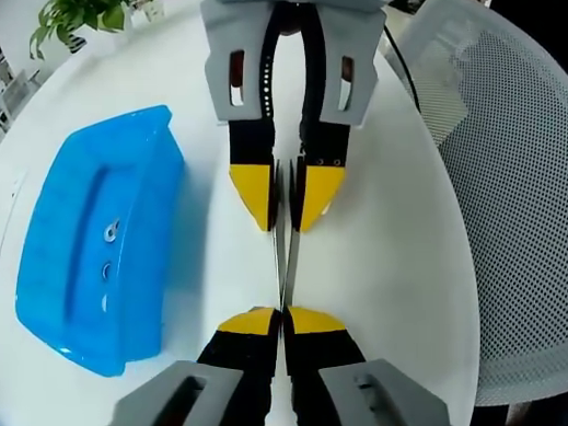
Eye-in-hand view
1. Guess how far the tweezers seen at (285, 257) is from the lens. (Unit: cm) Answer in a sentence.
The depth of the tweezers seen at (285, 257) is 13.9 cm.
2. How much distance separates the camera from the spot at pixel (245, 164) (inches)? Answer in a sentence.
The camera is separated from the spot at pixel (245, 164) by 4.4 in.
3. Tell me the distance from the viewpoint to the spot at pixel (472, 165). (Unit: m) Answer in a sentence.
The spot at pixel (472, 165) appears at a camera distance of 0.177 m.
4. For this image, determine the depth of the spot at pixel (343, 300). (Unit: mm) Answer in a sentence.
From the viewpoint of this photo, the spot at pixel (343, 300) is 126 mm away.
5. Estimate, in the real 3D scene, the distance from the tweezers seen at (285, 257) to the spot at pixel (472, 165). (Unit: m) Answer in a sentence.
The spot at pixel (472, 165) lies at a distance from the tweezers seen at (285, 257) of about 0.211 m.
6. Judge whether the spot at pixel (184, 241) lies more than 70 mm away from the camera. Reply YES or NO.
YES
